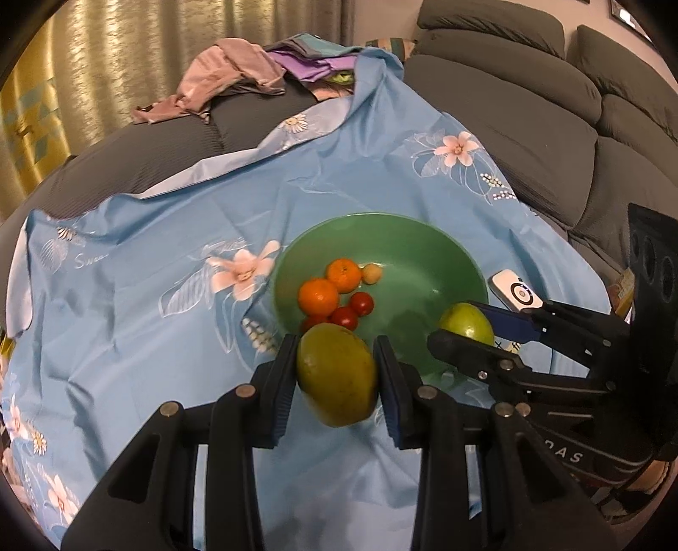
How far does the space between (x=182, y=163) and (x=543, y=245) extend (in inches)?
30.34

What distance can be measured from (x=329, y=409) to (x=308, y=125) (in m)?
0.591

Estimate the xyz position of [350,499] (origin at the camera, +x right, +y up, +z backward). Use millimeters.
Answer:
(9, -188, -160)

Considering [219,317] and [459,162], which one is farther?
[459,162]

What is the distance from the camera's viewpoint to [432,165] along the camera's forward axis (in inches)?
21.95

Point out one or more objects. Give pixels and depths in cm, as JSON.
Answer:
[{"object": "green bowl", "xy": [424, 237], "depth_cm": 29.6}, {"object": "yellow-green mango", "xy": [337, 375], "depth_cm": 9.2}]

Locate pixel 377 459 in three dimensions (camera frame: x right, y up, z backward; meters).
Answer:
(0.031, -0.150, -0.174)

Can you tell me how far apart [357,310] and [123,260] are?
0.434 m

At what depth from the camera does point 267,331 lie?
0.253 metres

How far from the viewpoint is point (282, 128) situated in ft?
1.644

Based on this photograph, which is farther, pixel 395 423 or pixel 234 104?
pixel 234 104

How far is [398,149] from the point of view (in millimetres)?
587

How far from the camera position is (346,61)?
48.3 centimetres

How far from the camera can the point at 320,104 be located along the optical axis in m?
0.525

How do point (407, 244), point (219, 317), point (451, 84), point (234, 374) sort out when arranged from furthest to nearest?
point (451, 84)
point (407, 244)
point (219, 317)
point (234, 374)

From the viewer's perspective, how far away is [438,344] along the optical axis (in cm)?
13.1

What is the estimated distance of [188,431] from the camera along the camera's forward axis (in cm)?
6.1

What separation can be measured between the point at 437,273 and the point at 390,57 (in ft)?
2.100
